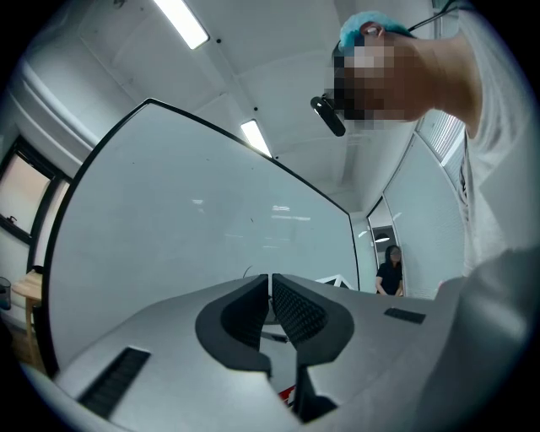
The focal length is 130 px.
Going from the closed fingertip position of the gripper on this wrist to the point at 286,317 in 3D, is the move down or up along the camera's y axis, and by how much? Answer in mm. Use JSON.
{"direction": "down", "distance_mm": 27}

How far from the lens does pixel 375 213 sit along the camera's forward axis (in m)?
2.022

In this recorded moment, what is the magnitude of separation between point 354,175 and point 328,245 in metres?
2.894

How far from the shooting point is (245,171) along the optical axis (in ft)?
1.188

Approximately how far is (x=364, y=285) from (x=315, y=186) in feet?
8.275

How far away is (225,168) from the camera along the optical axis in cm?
32.3

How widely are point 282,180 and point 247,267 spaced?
0.325 m

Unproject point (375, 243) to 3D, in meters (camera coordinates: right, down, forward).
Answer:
(2.094, 0.565, 2.090)

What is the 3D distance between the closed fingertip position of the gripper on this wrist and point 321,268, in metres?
0.411

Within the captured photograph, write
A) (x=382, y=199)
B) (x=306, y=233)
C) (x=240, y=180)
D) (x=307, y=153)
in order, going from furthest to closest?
(x=307, y=153) → (x=382, y=199) → (x=306, y=233) → (x=240, y=180)

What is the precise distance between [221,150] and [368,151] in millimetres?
2500

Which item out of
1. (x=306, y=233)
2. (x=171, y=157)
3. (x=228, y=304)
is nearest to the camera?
(x=228, y=304)

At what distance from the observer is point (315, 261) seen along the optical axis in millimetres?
431

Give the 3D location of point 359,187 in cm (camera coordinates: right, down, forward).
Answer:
(198.1, -61.1, 246.8)

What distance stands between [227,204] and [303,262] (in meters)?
0.291

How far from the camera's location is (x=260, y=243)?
315 mm

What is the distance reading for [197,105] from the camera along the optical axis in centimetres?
127.7

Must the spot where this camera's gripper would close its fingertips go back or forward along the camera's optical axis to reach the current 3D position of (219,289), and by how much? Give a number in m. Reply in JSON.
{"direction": "back", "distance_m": 0.033}

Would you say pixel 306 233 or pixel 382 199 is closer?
pixel 306 233

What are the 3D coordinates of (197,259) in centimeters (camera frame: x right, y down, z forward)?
(-13.7, 8.4, 21.7)

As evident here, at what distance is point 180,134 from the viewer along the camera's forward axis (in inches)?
10.37

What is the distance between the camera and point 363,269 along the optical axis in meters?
2.061

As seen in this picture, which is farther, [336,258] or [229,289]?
[336,258]

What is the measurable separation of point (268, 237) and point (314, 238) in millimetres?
222

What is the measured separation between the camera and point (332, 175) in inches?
110.92

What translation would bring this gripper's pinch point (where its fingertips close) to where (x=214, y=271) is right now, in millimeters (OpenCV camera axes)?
(-116, 57, 118)

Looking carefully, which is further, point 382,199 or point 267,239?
point 382,199
